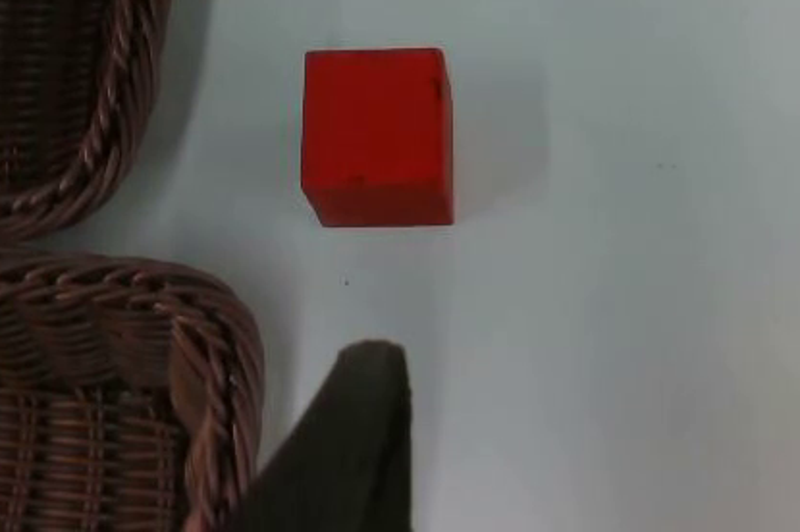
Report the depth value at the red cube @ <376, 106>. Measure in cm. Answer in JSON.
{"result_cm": 39.5}
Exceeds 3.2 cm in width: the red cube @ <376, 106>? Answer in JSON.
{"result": true}
